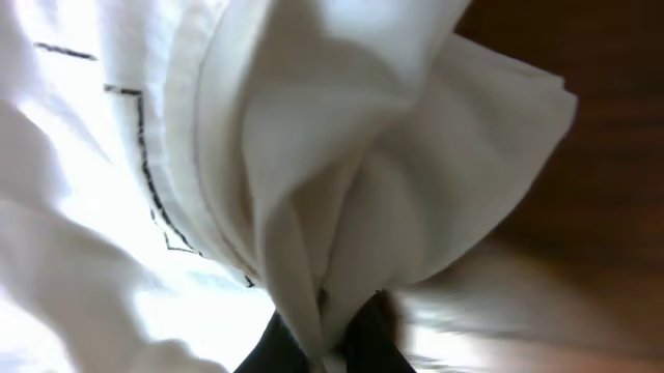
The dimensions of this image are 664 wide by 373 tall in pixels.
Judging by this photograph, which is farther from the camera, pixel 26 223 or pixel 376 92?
pixel 26 223

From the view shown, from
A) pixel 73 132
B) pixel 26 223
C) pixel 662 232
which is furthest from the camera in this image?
pixel 26 223

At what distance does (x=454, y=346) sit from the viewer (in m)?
0.10

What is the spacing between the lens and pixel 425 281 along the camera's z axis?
0.10m

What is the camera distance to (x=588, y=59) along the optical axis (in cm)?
7.6

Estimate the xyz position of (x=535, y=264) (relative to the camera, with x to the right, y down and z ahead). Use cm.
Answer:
(5.5, 2.1, 8.8)

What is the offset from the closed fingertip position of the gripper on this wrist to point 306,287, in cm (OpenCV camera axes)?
(-0.6, -0.8, -0.6)

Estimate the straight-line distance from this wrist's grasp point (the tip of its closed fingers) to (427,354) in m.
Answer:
0.04

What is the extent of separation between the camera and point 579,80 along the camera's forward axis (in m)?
0.08

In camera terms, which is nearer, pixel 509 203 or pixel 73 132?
pixel 509 203

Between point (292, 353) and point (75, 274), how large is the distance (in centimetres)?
14.9

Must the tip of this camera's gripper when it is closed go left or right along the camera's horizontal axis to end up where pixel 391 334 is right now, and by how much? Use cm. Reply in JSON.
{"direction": "right", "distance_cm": 2.0}

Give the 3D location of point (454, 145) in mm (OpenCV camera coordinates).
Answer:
(32, -10, 87)

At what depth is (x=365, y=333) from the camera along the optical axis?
66 millimetres

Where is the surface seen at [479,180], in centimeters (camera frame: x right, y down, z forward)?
(3.9, -0.1, 8.8)

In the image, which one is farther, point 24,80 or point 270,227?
point 24,80

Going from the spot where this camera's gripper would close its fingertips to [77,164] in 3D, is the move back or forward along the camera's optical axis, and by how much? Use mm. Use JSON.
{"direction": "forward", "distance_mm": 41}

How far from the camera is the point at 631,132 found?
7.6 centimetres

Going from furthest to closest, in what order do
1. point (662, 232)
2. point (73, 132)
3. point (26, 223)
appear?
1. point (26, 223)
2. point (73, 132)
3. point (662, 232)

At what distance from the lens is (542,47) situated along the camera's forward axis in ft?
0.26

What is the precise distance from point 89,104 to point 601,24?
6.20 inches

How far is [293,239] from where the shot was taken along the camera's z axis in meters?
0.09

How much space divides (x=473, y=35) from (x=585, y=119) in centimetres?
3.3

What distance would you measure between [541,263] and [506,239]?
0.034 feet

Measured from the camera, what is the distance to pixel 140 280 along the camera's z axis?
14.4cm

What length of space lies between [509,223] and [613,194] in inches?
0.92

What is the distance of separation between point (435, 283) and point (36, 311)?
7.70 inches
